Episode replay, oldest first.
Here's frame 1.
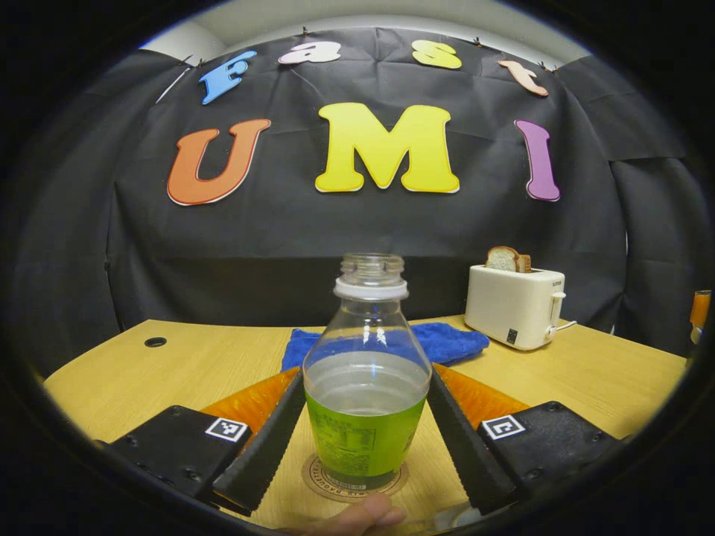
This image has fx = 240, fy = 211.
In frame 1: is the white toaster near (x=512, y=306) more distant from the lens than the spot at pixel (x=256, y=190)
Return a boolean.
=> false
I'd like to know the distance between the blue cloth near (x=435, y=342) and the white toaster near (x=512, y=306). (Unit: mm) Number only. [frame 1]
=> 158
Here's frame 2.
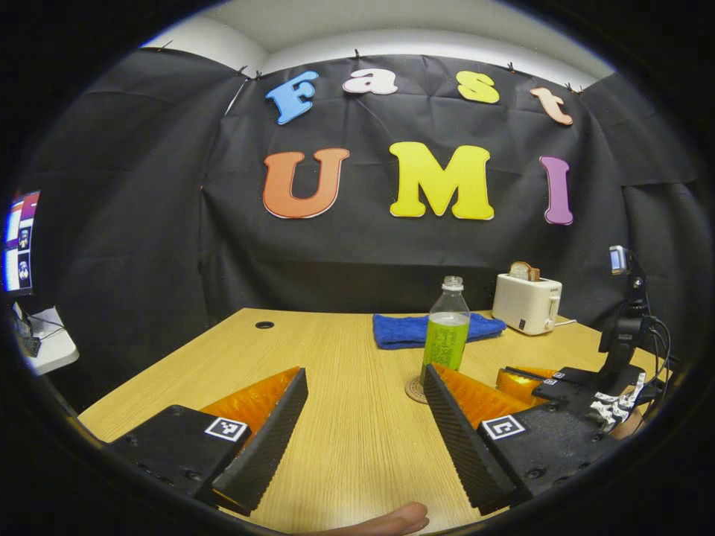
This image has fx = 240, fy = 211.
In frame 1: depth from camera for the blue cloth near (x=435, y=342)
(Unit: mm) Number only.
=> 345
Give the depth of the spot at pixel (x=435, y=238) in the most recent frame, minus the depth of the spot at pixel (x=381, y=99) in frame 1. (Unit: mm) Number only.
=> 196
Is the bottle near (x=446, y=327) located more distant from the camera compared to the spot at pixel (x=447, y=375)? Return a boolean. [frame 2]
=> true
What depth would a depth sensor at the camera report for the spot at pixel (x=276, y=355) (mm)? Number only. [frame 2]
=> 412
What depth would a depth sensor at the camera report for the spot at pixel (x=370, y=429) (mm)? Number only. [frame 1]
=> 87
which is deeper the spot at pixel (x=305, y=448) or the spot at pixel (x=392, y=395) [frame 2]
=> spot at pixel (x=392, y=395)
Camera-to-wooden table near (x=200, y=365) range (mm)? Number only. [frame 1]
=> 287
